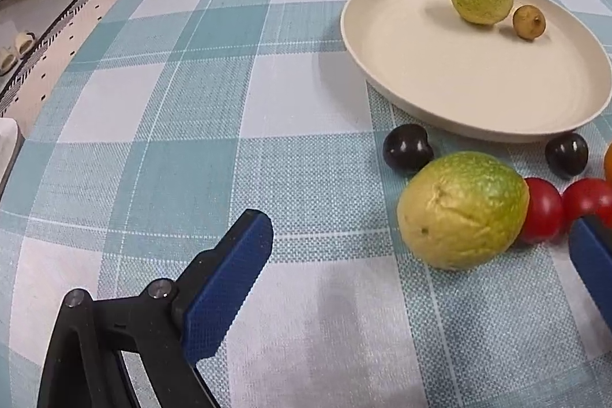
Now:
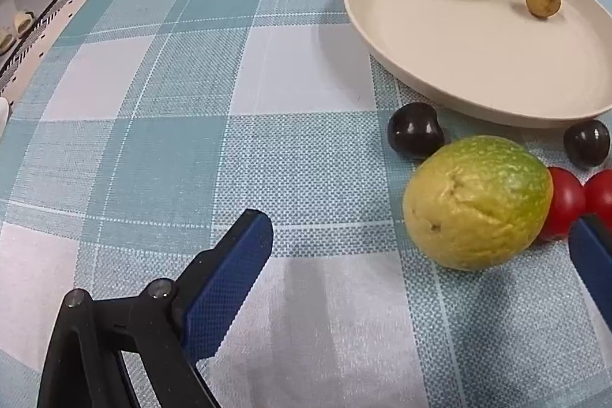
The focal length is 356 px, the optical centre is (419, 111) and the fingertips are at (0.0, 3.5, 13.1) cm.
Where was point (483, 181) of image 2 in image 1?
[464, 190]
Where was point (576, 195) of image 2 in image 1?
[553, 202]
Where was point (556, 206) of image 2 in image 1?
[533, 212]
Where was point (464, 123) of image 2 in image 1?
[453, 141]
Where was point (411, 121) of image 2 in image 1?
[404, 140]
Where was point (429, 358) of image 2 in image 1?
[424, 349]
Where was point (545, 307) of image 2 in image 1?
[529, 303]
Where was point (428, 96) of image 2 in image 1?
[420, 118]
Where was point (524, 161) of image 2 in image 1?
[500, 173]
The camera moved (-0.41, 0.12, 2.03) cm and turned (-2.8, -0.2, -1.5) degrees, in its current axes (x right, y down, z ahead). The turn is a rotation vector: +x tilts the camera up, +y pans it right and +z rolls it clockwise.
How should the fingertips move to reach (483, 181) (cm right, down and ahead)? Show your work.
Same point in image 1: (464, 190)
Lens distortion: small
Corrected for the turn = (464, 190) rotated by (2.8, 0.2, 1.5) degrees = (463, 173)
Shift in x = 463 − 483 = -20 px
Pixels from centre = 463 − 419 = 44 px
Depth = (focal length × move right − pixels from centre × move ahead) / shift = (356 × (-0.41) − 44 × 2.03) / (-20) = (-145.96 − 89.32) / (-20) = -235.28 / (-20) = 11.8 cm
Right of the camera = (x − centre x) × depth / focal length = (483 − 419) × 11.8 / 356 = 2.1 cm
Down from the camera = (y − centre y) × depth / focal length = (181 − 111) × 11.8 / 356 = 2.3 cm
From the fingertips = (right, down, depth) − fingertips = (2.1, 2.3, 11.8) − (0.0, 3.5, 13.1) = (2.1, -1.2, -1.3) cm
Is that point where the fingertips would close? maybe
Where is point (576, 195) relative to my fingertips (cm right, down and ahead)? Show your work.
Same point in image 1: (553, 202)
Lens distortion: too large to triangulate
Depth by eye ≈ 14.1 cm
Right of the camera ≈ 6.9 cm
Down from the camera ≈ 3.7 cm
From the fingertips = (right, down, depth) − fingertips = (6.9, 3.7, 14.1) − (0.0, 3.5, 13.1) = (6.9, 0.2, 1.0) cm
Is that point where the fingertips would close? no
